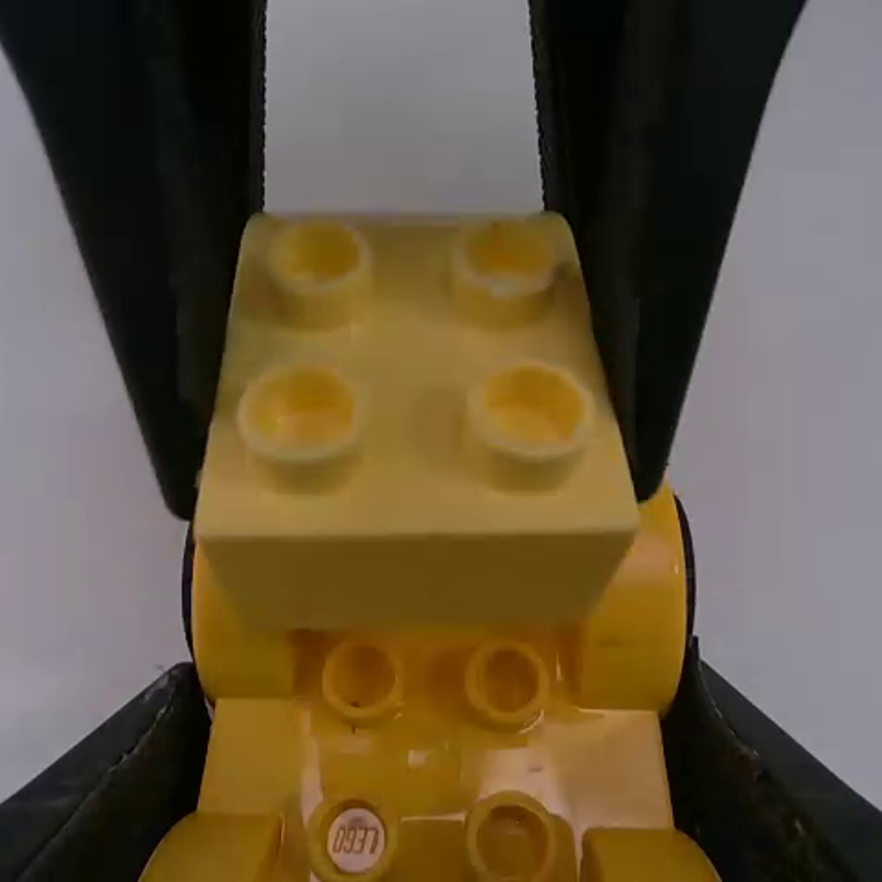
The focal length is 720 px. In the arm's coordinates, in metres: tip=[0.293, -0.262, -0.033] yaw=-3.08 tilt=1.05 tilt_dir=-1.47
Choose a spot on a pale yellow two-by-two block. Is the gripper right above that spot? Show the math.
Pale yellow two-by-two block: at (416, 403)
Going straight down, the gripper lands at: (418, 708)
Gap right in the picture ≈ 0.003 m
Gap up in the picture ≈ 0.013 m
Picture right, in the arm's axes = (cos(yaw), sin(yaw)) = (cos(-3.08), sin(-3.08)) = (-0.998, -0.062)
Picture up, in the arm's axes = (-sin(yaw), cos(yaw)) = (0.062, -0.998)
Move = gap right × picture right + gap up × picture up = 0.003 × (-0.998, -0.062) + 0.013 × (0.062, -0.998) = (-0.002, -0.013) m
New position = tip + move = (0.293, -0.262) + (-0.002, -0.013) = (0.291, -0.275) m
Distance to move = √((-0.002)² + (-0.013)²) = 0.013 m
Lined up (within 0.02 m)? 0.013 < 0.02, so yes
